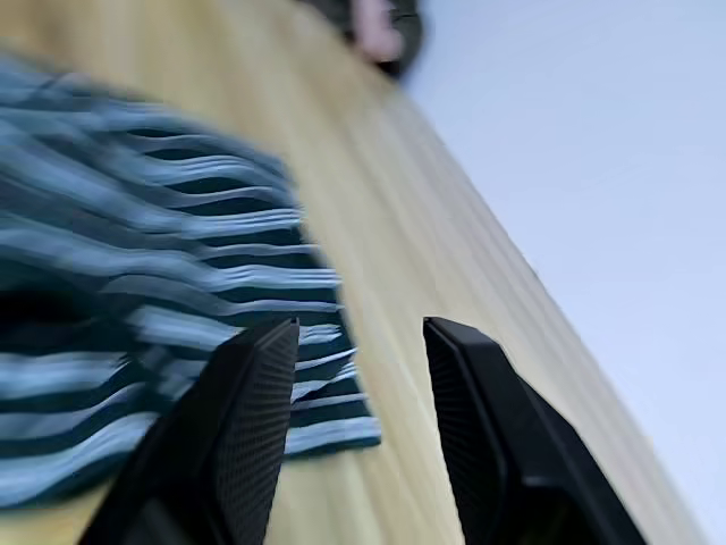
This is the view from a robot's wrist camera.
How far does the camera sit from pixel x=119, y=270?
Around 160 mm
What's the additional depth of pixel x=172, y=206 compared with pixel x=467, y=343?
Around 132 mm
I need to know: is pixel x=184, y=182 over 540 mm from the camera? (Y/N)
N
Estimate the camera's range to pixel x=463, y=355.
Around 71 mm
